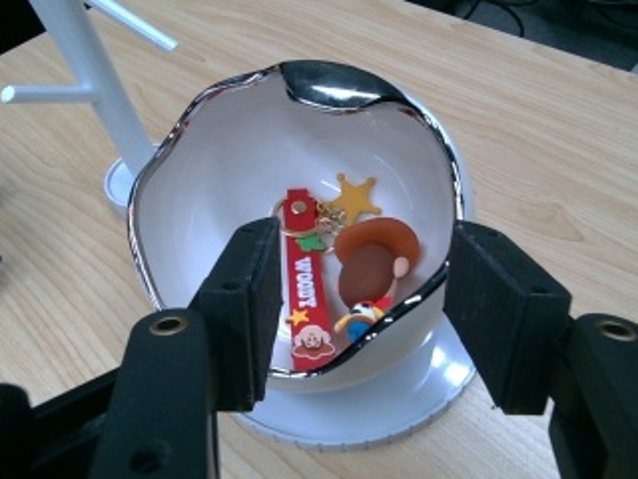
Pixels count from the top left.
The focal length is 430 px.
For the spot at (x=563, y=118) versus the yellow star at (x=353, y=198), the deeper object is the spot at (x=563, y=118).
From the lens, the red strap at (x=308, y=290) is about 20.3 centimeters away.
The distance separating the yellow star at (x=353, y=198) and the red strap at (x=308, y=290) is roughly 5.8 centimeters.
